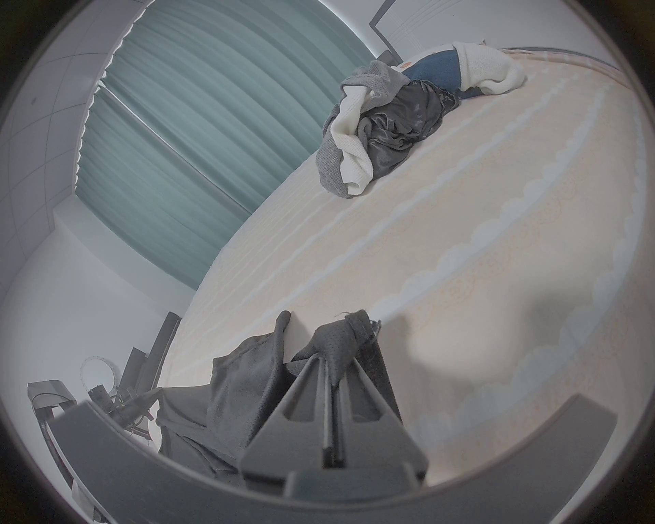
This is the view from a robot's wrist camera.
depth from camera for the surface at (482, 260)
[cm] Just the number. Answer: 9
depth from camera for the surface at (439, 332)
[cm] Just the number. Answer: 8
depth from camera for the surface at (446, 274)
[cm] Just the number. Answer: 10
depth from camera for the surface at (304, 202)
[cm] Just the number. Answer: 40
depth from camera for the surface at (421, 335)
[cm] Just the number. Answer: 9
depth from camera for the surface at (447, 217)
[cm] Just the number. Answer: 12
